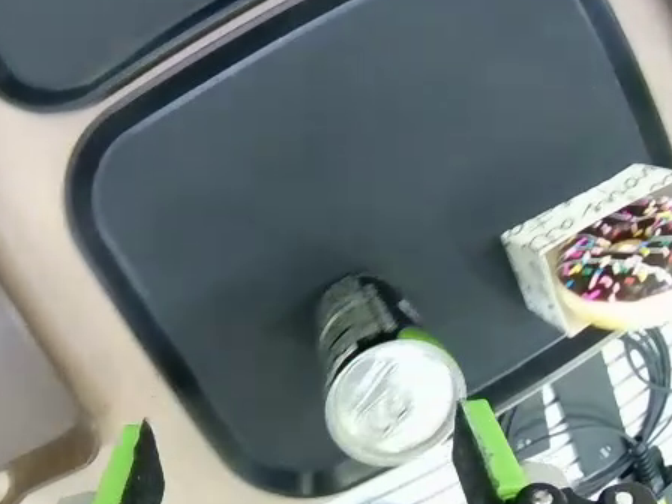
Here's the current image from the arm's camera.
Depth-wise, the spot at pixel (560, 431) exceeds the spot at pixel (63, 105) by 237 mm.
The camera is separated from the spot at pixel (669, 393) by 522 mm.
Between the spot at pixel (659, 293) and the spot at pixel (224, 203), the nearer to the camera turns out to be the spot at pixel (659, 293).
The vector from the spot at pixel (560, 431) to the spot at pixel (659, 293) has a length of 332 mm.
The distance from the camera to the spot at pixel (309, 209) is 296 mm.
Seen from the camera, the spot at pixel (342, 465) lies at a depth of 328 mm.
